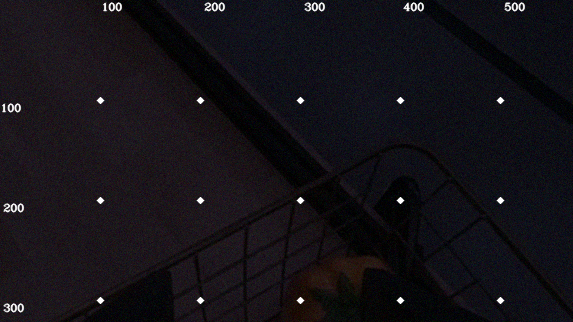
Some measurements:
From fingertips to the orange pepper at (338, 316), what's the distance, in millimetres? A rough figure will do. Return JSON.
{"answer_mm": 200}
